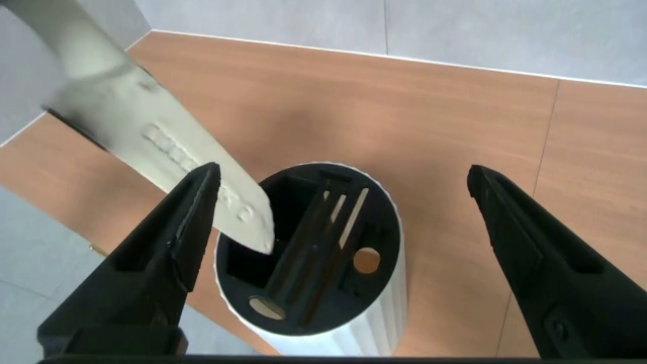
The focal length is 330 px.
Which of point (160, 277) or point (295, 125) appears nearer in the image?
point (160, 277)

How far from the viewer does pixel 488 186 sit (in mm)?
108

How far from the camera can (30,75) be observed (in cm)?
82.2

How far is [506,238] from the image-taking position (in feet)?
0.322

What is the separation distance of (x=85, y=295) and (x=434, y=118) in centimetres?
59.5

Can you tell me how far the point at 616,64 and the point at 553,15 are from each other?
13.1 cm

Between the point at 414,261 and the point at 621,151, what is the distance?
0.353 m

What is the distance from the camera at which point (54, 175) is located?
0.735 metres

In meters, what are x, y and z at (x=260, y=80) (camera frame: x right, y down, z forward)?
(-0.144, -0.241, 0.784)

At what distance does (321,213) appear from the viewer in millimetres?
263

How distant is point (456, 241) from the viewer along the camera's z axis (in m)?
0.449

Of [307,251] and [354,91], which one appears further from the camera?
[354,91]

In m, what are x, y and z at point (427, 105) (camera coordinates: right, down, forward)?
(0.197, -0.142, 0.615)

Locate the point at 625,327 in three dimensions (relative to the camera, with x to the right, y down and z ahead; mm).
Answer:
(56, 27, 61)

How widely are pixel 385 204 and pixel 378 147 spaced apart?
1.103 feet

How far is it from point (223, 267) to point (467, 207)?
361 mm

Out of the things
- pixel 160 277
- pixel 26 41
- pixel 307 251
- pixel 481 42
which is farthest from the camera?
pixel 26 41

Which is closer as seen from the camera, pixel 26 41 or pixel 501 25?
pixel 501 25

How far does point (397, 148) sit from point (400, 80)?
18.9 cm

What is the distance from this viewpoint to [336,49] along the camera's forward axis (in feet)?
2.509

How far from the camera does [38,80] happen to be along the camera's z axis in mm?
837

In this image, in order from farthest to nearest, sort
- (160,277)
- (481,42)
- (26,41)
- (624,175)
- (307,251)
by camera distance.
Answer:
1. (26,41)
2. (481,42)
3. (624,175)
4. (307,251)
5. (160,277)

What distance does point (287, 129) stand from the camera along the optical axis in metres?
0.655
